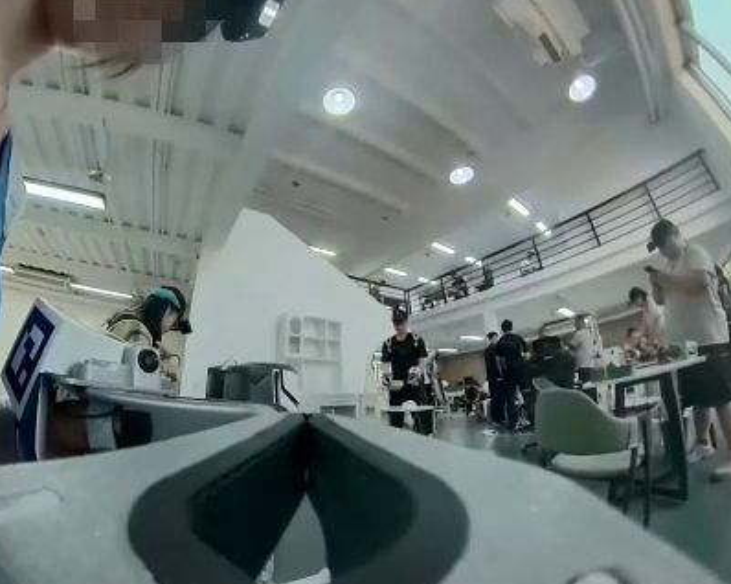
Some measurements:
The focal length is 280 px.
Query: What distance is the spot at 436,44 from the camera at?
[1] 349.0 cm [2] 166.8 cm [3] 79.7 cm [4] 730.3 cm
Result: [1] 349.0 cm
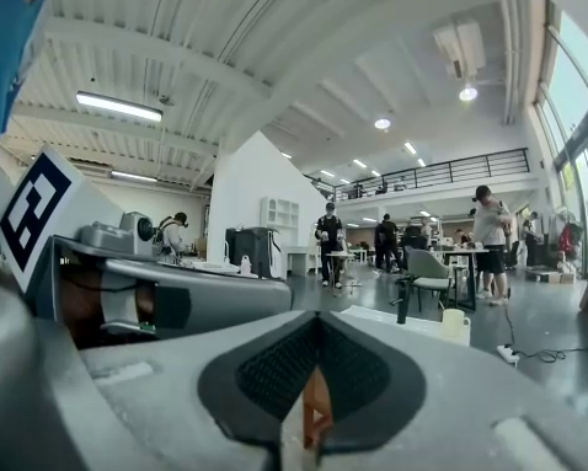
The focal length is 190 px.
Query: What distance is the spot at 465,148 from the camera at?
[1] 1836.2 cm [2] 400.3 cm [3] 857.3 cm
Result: [2] 400.3 cm
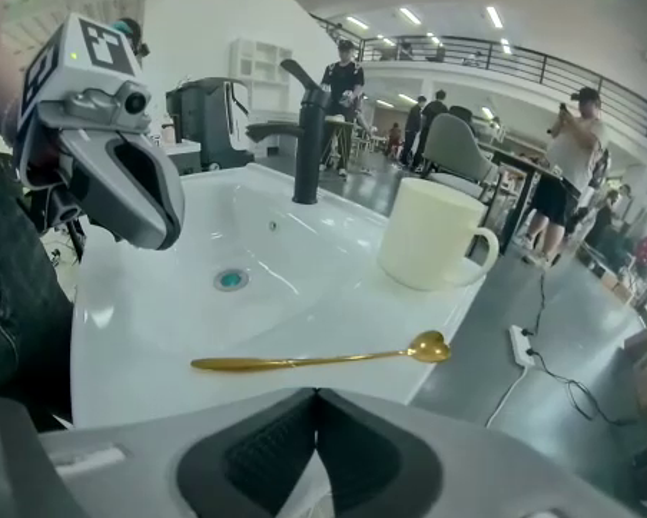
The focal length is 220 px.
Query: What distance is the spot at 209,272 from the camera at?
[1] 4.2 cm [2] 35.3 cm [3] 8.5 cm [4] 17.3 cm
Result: [2] 35.3 cm
